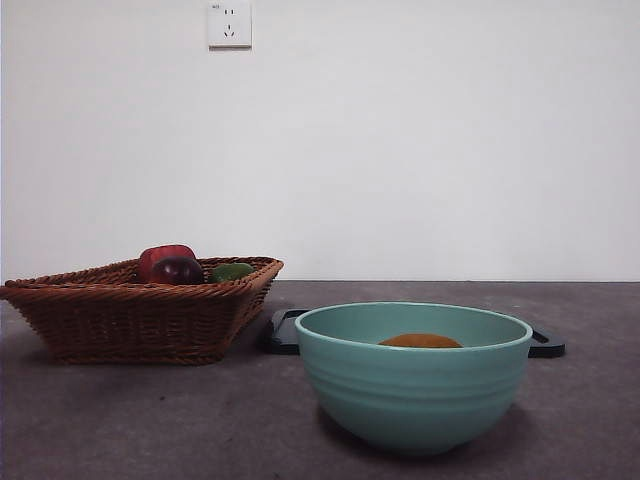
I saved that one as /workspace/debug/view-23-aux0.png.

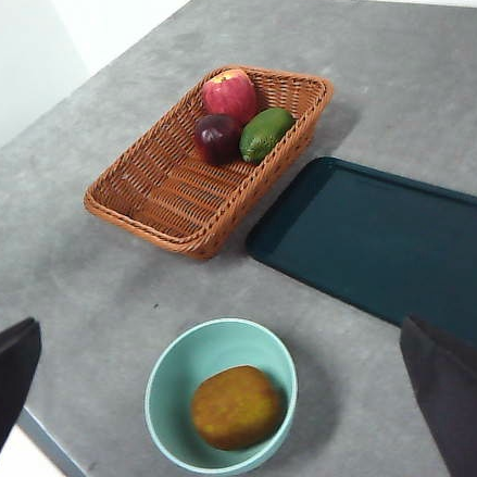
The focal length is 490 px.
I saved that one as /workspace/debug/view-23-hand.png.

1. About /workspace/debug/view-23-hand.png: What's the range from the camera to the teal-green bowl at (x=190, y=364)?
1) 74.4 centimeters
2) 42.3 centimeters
2
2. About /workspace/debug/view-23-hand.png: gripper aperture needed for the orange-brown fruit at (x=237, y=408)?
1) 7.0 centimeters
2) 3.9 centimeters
1
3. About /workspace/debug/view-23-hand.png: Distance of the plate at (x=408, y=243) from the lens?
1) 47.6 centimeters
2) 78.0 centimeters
1
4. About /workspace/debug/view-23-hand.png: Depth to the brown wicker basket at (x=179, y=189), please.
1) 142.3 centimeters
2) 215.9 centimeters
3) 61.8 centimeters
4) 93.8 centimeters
3
